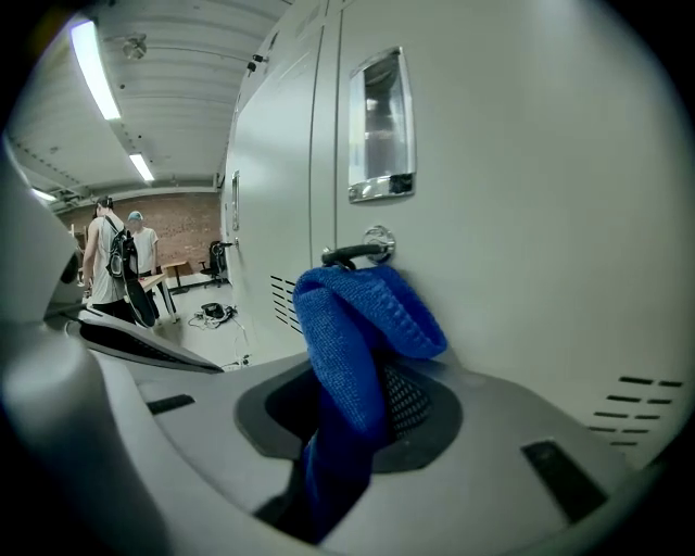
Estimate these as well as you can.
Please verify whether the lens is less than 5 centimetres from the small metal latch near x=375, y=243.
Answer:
No
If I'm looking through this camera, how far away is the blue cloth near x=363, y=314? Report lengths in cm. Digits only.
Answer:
8.5
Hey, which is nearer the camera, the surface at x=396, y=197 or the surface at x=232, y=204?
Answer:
surface at x=396, y=197
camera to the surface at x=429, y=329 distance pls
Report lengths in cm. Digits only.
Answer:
8.3
